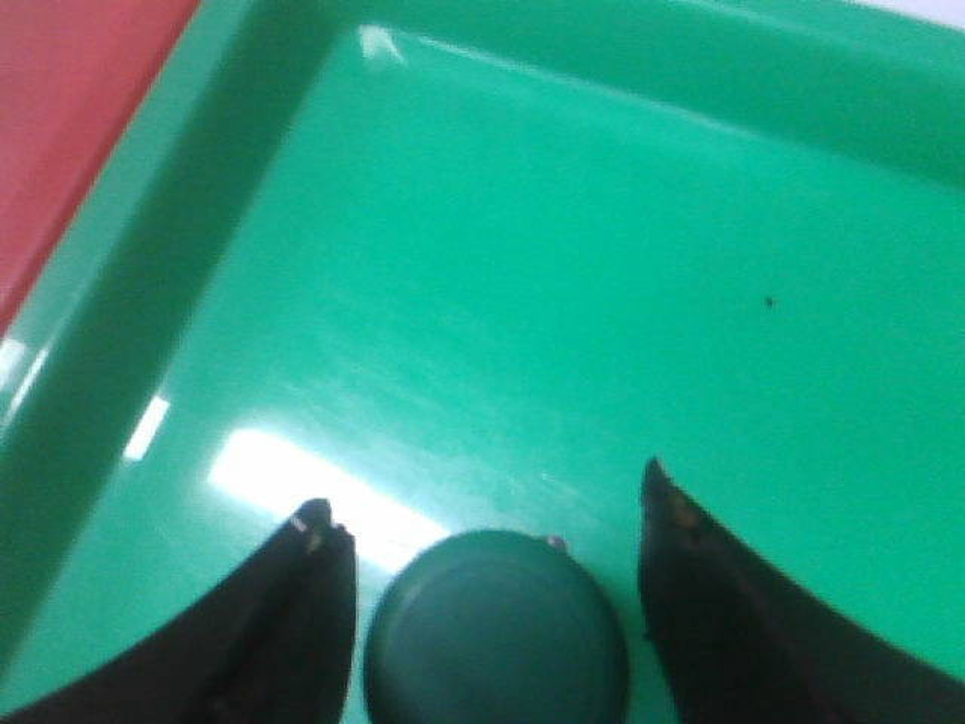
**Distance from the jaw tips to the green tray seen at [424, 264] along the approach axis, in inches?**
The gripper's remaining advance to be level with the green tray seen at [424, 264] is 4.0 in.

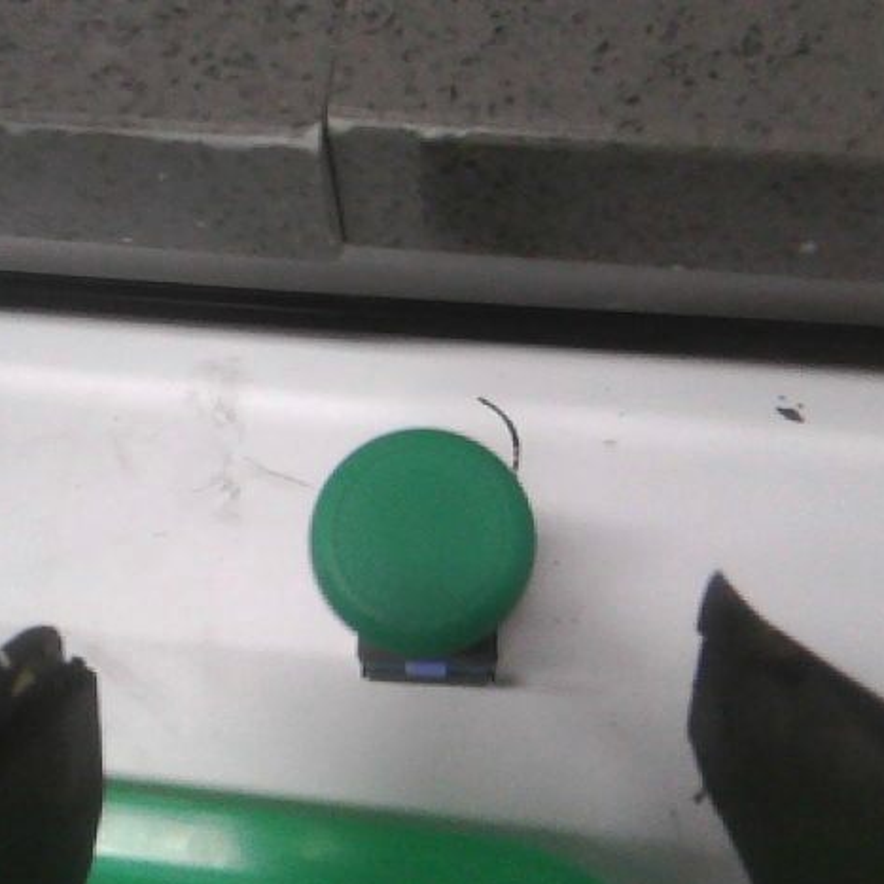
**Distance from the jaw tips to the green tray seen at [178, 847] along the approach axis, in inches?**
The gripper's remaining advance to be level with the green tray seen at [178, 847] is 1.6 in.

